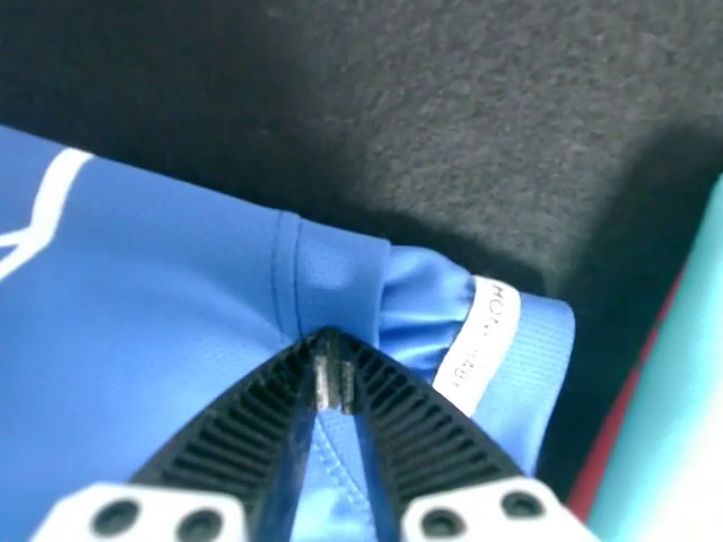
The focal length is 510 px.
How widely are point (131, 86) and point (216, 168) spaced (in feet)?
0.09

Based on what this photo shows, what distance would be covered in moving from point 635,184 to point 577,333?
0.131 ft

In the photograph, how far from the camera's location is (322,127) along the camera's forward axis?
12.3 cm

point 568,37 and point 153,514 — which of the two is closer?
point 153,514

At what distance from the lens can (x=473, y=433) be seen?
0.299 ft

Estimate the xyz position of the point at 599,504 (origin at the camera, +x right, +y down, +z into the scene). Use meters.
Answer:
(0.053, 0.052, 0.111)

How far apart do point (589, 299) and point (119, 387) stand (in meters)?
0.12

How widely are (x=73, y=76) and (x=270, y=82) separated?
0.151 ft

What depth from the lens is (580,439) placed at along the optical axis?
14.1cm

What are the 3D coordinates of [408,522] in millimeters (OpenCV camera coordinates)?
(7, 36, 72)

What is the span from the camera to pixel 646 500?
105mm

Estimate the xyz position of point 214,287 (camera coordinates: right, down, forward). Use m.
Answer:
(-0.034, 0.006, 0.123)

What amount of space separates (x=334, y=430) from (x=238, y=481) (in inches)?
2.00

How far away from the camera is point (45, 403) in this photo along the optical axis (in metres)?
0.13

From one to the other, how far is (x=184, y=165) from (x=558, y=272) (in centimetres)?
9.7

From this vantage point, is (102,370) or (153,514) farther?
(102,370)

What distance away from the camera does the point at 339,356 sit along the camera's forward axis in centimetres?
11.9

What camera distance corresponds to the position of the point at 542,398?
0.12m

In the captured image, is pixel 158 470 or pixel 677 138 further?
pixel 677 138

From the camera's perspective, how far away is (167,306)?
0.12m

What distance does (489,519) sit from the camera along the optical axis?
0.07 m
